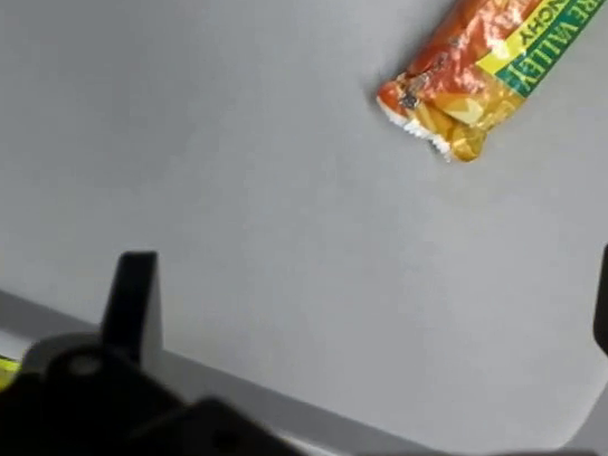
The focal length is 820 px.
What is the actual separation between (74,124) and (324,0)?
0.11 m

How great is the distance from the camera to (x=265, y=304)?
0.35m

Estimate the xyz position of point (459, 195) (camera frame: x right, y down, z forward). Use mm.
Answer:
(64, -14, 345)

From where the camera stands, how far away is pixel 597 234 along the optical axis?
0.36 m

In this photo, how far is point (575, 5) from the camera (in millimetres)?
300

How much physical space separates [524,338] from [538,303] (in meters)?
0.02

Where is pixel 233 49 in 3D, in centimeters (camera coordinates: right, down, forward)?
(-2.8, -7.0, 31.5)

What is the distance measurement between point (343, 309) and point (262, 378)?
0.05 metres

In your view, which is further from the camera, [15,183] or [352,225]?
[352,225]

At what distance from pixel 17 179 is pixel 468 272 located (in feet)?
0.63

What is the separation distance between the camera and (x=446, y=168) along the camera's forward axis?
0.34m

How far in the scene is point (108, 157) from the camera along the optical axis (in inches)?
12.73

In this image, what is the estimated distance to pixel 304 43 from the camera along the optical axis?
318mm

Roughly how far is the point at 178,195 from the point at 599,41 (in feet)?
0.58

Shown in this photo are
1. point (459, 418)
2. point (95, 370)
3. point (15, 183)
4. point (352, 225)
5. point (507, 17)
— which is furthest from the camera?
point (459, 418)

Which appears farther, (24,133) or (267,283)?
(267,283)

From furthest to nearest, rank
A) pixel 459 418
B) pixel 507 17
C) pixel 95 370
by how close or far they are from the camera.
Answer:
pixel 459 418 > pixel 507 17 > pixel 95 370

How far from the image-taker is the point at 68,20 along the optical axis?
1.001ft

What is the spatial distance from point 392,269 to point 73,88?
15.2cm

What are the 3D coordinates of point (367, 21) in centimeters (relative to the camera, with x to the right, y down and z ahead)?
(2.4, -8.0, 31.8)

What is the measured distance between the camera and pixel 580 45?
0.33 metres

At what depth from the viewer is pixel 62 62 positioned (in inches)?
12.19

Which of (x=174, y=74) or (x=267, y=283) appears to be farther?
(x=267, y=283)
